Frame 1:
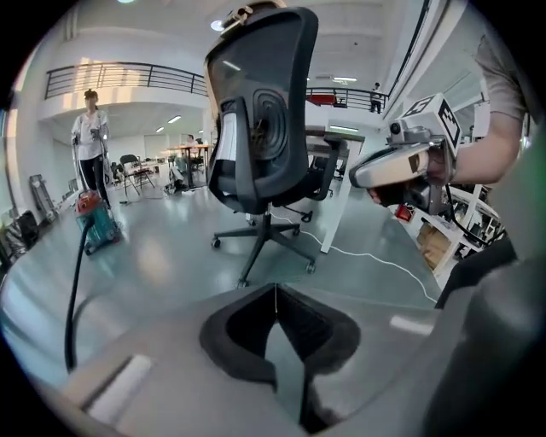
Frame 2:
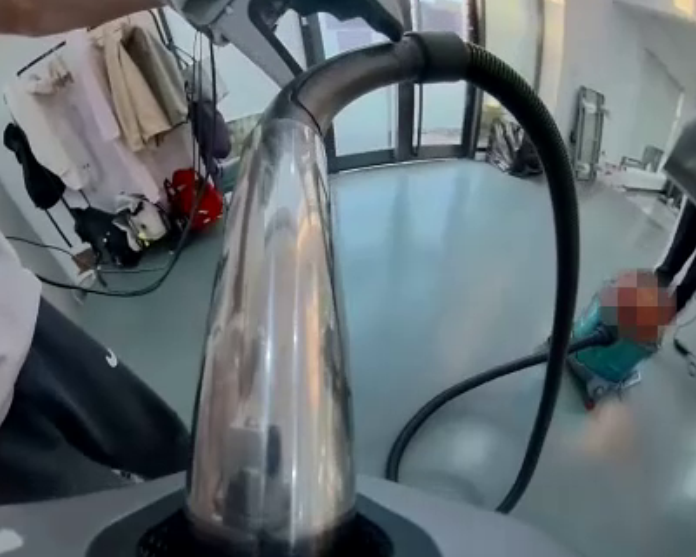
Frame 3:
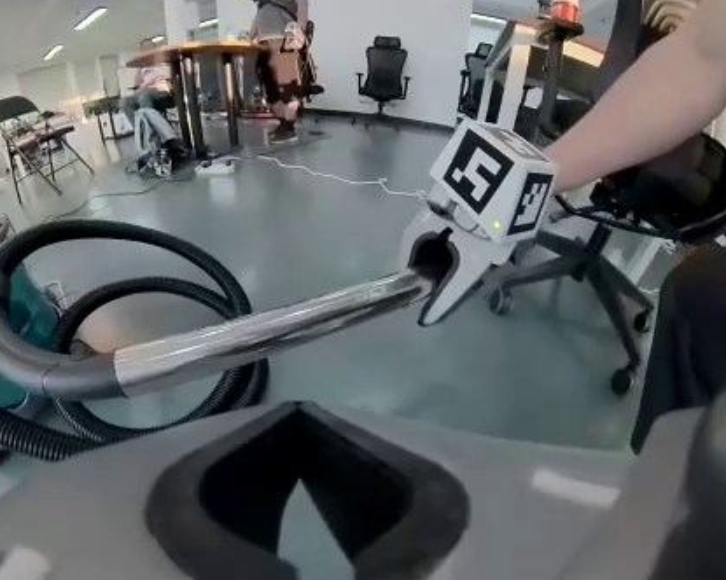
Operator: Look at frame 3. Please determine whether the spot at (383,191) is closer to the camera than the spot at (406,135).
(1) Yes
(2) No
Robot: (1)
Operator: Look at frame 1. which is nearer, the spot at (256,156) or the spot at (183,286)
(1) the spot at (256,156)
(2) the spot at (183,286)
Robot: (1)
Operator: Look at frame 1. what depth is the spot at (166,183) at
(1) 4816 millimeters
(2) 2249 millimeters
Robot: (2)
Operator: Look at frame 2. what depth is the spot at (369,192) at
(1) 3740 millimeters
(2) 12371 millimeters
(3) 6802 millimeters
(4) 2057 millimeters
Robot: (4)
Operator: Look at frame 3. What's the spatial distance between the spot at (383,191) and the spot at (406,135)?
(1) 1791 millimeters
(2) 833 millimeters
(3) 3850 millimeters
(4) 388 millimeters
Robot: (1)
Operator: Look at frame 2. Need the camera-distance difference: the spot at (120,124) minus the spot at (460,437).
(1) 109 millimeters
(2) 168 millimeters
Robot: (2)
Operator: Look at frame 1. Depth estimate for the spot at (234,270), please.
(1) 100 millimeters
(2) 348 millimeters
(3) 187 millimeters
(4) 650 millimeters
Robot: (4)
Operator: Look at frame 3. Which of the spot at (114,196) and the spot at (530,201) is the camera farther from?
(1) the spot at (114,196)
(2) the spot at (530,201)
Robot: (1)
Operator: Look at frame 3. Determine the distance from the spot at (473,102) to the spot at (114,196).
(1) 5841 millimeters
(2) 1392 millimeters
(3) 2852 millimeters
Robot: (3)
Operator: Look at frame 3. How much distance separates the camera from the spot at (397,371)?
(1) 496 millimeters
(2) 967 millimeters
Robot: (1)
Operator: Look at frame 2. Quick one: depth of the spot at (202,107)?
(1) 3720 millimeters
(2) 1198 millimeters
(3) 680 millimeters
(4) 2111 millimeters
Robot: (2)
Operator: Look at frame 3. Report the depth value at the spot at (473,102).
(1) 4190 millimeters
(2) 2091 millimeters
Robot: (2)
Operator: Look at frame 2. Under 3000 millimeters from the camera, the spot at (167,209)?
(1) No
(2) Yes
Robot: (2)
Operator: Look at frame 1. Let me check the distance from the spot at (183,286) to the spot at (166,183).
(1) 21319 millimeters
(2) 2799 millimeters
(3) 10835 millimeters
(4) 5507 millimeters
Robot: (2)
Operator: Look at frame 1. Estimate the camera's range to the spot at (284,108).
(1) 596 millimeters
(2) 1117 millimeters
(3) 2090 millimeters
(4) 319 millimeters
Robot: (4)
